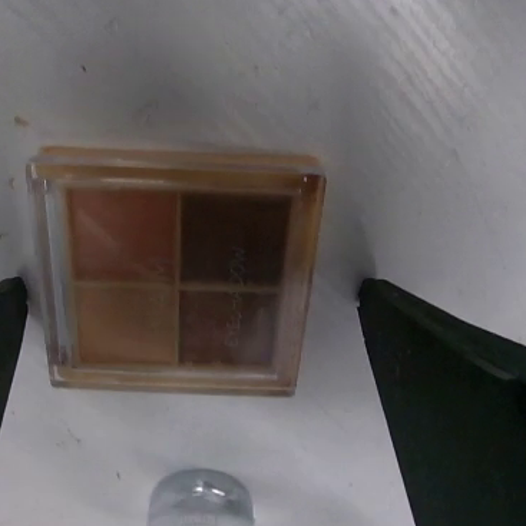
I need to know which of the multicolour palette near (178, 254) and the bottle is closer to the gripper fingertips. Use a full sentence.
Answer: Comparing distances from the fingertips to the multicolour palette near (178, 254) and to the bottle, the shorter one belongs to the multicolour palette.
